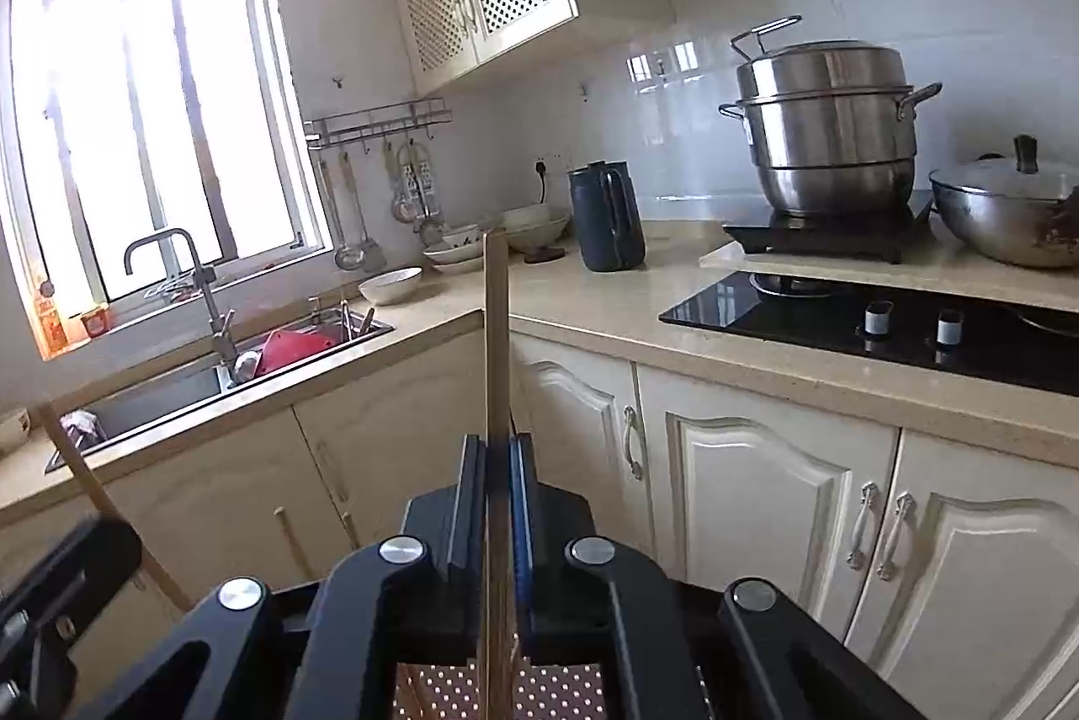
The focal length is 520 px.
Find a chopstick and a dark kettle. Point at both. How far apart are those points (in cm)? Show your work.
Chopstick: pixel (80, 467), depth ≈ 10.6 cm
Dark kettle: pixel (608, 227), depth ≈ 108.8 cm
Gap across the image ≈ 42.6 cm
Depth gap = 108.8 - 10.6 = 98.2 cm
Total distance = √(gap across the image² + depth gap²) = √(42.6² + 98.2²) = 107.0 cm
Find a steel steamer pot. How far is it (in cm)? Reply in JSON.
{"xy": [828, 109], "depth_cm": 55.2}
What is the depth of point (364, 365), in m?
0.965
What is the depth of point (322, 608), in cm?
6.4
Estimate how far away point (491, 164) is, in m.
1.693
